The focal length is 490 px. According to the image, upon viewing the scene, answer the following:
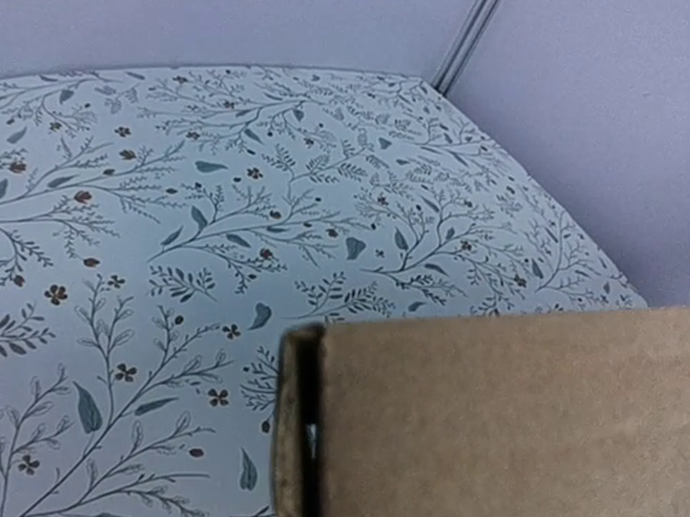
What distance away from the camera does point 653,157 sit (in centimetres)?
64.7

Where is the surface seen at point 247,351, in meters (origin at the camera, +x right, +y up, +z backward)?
(-0.068, -0.065, -0.331)

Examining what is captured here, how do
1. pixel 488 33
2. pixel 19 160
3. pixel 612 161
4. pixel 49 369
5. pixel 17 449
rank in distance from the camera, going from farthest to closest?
pixel 488 33, pixel 612 161, pixel 19 160, pixel 49 369, pixel 17 449

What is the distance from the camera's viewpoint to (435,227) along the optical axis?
53.4 centimetres

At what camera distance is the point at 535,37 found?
0.764 meters

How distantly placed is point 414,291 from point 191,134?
10.91 inches

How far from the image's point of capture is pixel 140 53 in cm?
53.4

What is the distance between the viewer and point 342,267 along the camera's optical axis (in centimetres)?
43.1

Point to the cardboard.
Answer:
(549, 469)

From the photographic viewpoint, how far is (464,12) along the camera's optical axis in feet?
2.672

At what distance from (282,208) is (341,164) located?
0.124 metres

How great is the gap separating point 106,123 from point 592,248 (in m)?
0.674

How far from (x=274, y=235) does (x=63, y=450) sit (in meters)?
0.253

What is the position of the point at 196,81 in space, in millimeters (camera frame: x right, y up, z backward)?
(-184, 223, -563)

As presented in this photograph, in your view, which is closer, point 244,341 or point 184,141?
point 244,341

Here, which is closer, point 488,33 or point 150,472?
point 150,472

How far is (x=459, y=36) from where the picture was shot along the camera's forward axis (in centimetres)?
85.3

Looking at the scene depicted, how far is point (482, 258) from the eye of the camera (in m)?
0.530
